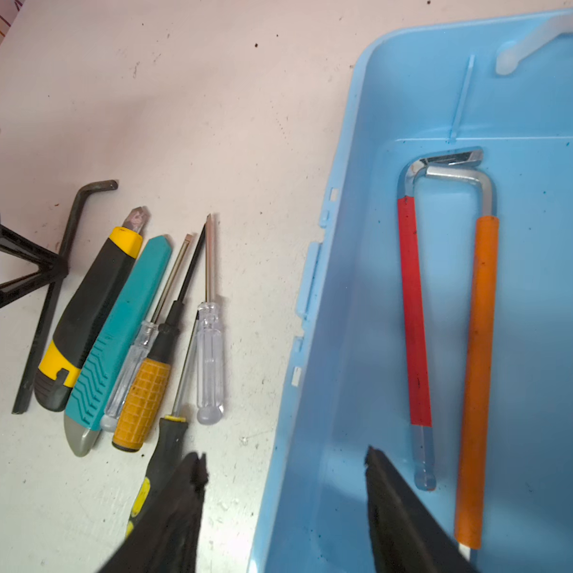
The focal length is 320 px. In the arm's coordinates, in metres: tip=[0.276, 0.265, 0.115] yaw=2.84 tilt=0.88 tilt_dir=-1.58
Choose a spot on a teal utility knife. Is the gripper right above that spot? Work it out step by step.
Teal utility knife: pixel (100, 371)
Going straight down, the gripper lands at: (313, 450)
Offset right in the image ≈ -0.163 m
Offset up in the image ≈ 0.042 m
Image right, in the arm's axes = (cos(yaw), sin(yaw)) = (cos(2.84), sin(2.84)) = (-0.955, 0.297)
Image up, in the arm's axes = (-sin(yaw), cos(yaw)) = (-0.297, -0.955)
Move = offset right * image right + offset up * image up = -0.163 * (-0.955, 0.297) + 0.042 * (-0.297, -0.955) = (0.143, -0.089) m
Goal = tip + move = (0.276, 0.265) + (0.143, -0.089) = (0.419, 0.176) m
Distance to move = sqrt(0.143^2 + (-0.089)^2) = 0.168 m
Lined up (within 0.02 m)? 0.168 >= 0.02, so no
